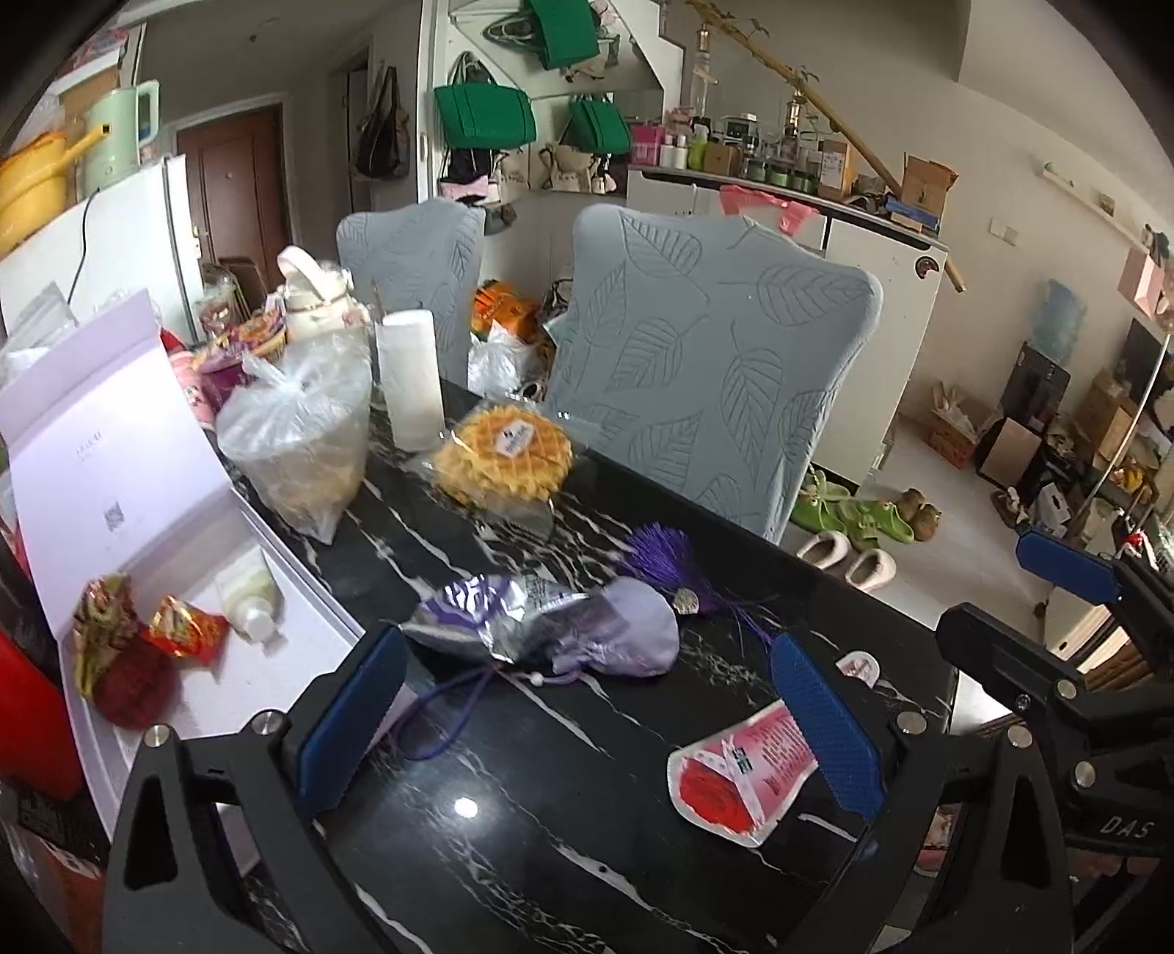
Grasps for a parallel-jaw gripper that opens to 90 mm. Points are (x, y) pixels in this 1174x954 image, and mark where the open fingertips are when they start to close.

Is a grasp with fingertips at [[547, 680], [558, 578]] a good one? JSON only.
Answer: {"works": true}

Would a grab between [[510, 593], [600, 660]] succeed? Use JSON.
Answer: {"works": false, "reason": "finger_hits_object"}

